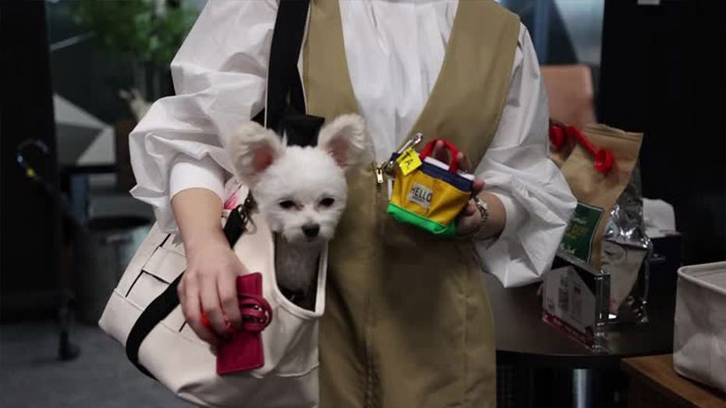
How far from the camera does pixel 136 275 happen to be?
3.05 feet

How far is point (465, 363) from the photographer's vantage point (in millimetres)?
1043

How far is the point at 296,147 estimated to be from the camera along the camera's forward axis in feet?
2.92

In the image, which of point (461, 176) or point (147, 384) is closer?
point (461, 176)

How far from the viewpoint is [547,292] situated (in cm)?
149

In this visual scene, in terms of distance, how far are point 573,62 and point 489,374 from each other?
4041 mm

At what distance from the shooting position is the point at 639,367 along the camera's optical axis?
128cm

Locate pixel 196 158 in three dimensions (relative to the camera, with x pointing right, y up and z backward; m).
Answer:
(-0.18, 0.05, -0.94)

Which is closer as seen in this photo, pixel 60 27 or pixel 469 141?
pixel 469 141

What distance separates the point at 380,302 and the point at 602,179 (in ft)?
2.13

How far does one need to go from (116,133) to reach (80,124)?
1082 mm

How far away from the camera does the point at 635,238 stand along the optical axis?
4.92 feet

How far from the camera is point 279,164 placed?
0.88 meters

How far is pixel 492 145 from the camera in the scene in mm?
1037

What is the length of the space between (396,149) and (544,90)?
0.75 feet

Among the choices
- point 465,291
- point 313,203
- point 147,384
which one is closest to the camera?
point 313,203

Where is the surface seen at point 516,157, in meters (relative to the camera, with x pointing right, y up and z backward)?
(0.19, 0.06, -1.05)

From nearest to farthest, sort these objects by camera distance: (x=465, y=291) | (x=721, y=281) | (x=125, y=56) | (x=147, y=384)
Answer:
1. (x=465, y=291)
2. (x=721, y=281)
3. (x=147, y=384)
4. (x=125, y=56)

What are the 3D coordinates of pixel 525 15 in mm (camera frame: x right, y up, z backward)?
(931, 1073, -4863)

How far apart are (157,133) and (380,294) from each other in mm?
316

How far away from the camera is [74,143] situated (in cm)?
497

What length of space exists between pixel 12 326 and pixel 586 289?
2.79 m
